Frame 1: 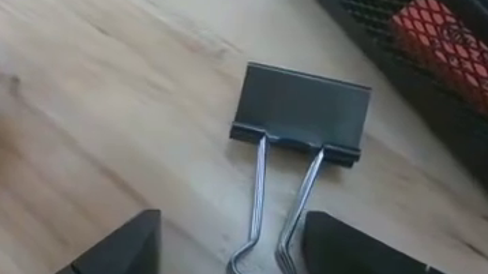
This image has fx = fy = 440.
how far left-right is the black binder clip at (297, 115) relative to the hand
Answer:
Close to 17 millimetres right.
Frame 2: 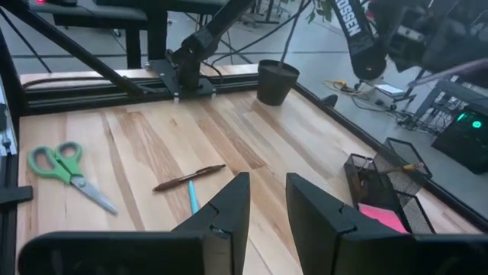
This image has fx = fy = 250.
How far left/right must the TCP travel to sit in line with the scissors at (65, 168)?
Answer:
About 306 millimetres left.
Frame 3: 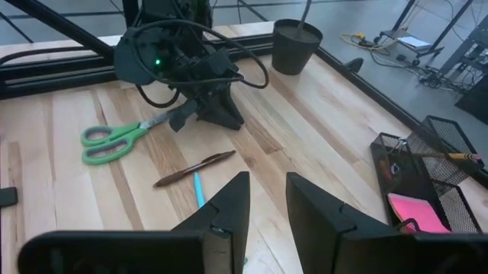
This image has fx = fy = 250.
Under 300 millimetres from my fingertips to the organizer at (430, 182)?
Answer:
Nope
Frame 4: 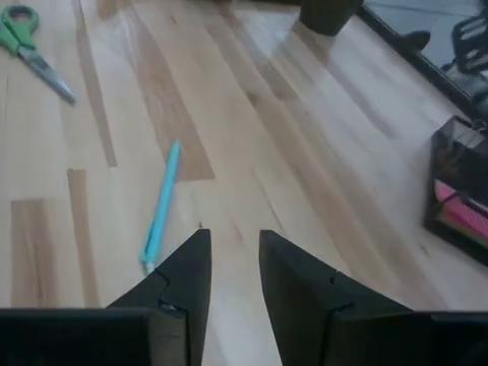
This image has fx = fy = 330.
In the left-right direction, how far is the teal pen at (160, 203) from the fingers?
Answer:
For the teal pen at (160, 203): 48 millimetres left.
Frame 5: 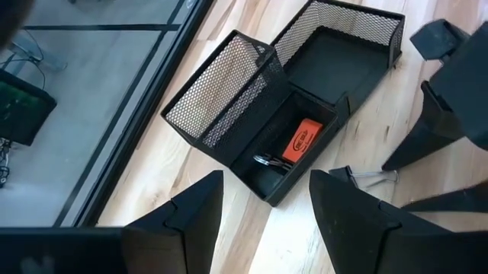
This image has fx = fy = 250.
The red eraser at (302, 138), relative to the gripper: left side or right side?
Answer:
The red eraser at (302, 138)? right.
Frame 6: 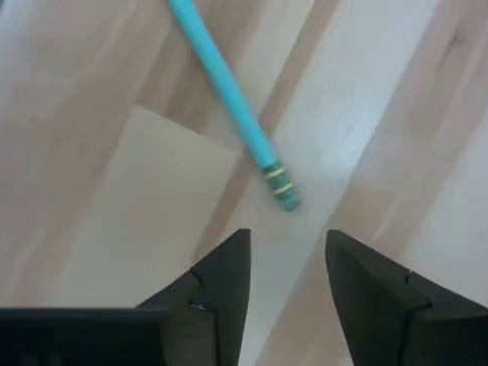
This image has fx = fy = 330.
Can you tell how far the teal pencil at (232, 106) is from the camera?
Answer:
123 millimetres from the camera.
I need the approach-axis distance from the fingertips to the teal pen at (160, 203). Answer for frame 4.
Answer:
165 millimetres in the pointing direction.
